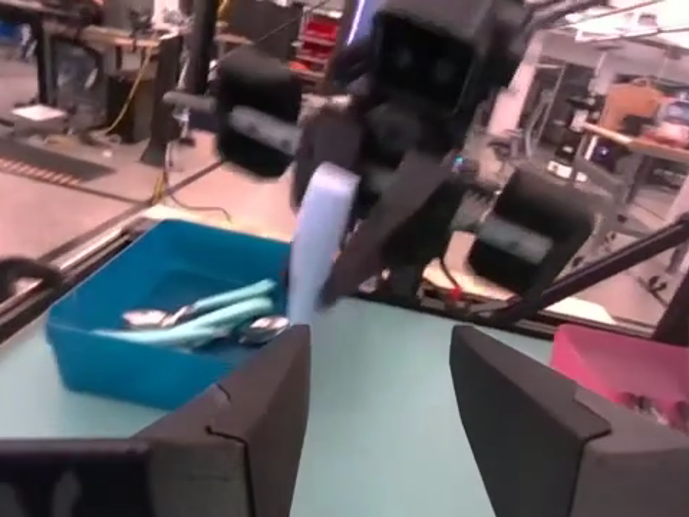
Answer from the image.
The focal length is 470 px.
| the spot at (593, 315) distance to camera | 66.6 centimetres |
| distance from camera to the spot at (356, 478) | 35.1 centimetres |
| dist the spot at (38, 276) to the spot at (411, 241) | 42.5 centimetres |
